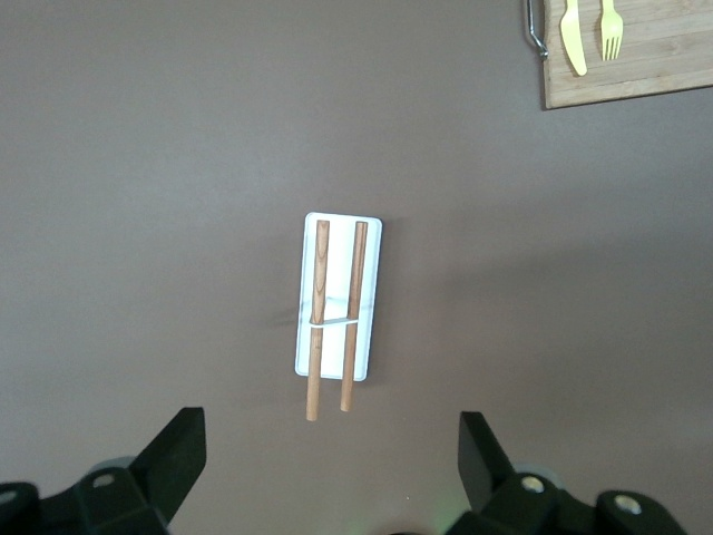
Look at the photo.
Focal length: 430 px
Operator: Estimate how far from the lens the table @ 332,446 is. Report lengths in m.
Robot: Roughly 0.662 meters
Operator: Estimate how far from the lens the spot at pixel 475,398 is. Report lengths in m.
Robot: Roughly 0.645 meters
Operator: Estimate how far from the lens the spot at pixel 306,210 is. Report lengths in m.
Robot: Roughly 0.600 meters
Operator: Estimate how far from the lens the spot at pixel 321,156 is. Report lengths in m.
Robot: Roughly 0.588 meters
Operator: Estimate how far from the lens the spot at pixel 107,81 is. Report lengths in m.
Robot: Roughly 0.573 meters
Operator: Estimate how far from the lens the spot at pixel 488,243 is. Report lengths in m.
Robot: Roughly 0.605 meters
